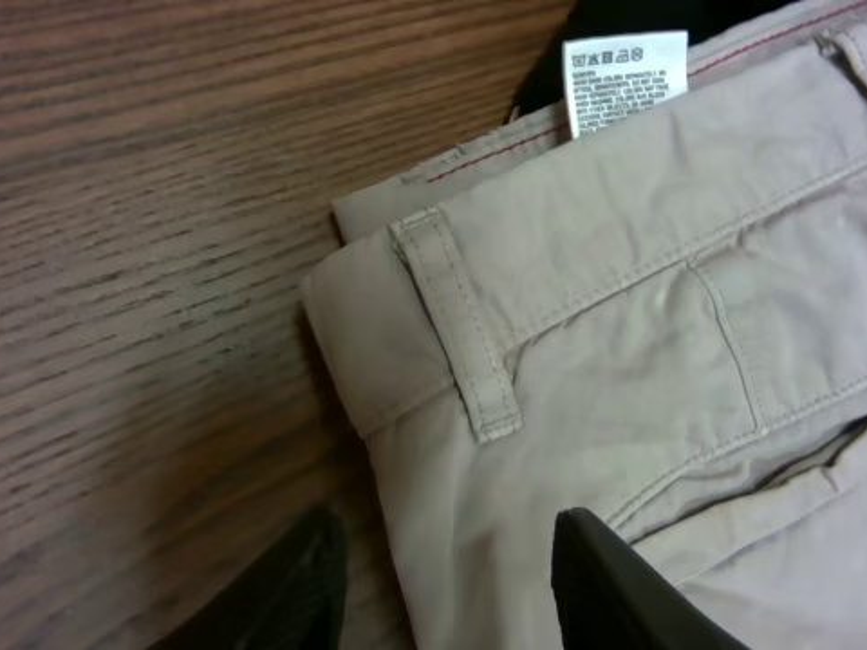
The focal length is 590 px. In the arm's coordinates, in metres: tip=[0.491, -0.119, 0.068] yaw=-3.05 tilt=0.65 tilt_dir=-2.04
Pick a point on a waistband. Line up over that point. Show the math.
Waistband: pixel (439, 291)
Where the gripper would land: (349, 473)
Gap right in the image ≈ 0.013 m
Gap up in the image ≈ 0.047 m
Image right, in the arm's axes = (cos(yaw), sin(yaw)) = (cos(-3.05), sin(-3.05)) = (-0.996, -0.091)
Image up, in the arm's axes = (-sin(yaw), cos(yaw)) = (0.091, -0.996)
Move = gap right × image right + gap up × image up = 0.013 × (-0.996, -0.091) + 0.047 × (0.091, -0.996) = (-0.009, -0.048) m
Target = tip + move = (0.491, -0.119) + (-0.009, -0.048) = (0.482, -0.167) m
Length of the move = √((-0.009)² + (-0.048)²) = 0.049 m
Lined up to begin with (within 0.02 m)? 0.049 ≥ 0.02, so no
